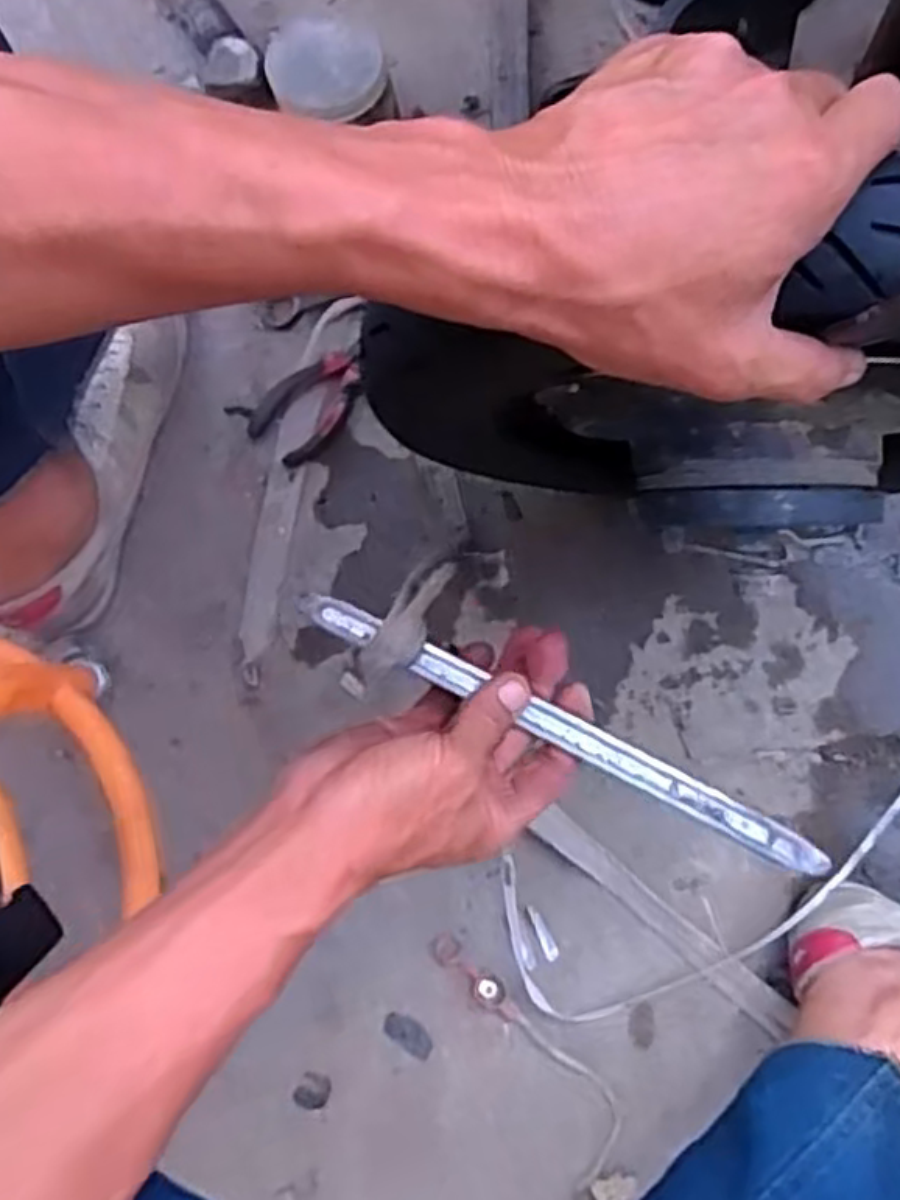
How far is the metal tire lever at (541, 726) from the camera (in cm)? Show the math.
Endpoints: (309, 602), (830, 870)
Real size ≈ 29.0 cm
Size in pixels = √((830 − 309)² + (870 − 602)²) = 586 px
Focal length ≈ 1000 px
Depth = focal length × real size ÷ size in pixels = 1000 × 29.0 ÷ 586 = 49.5 cm
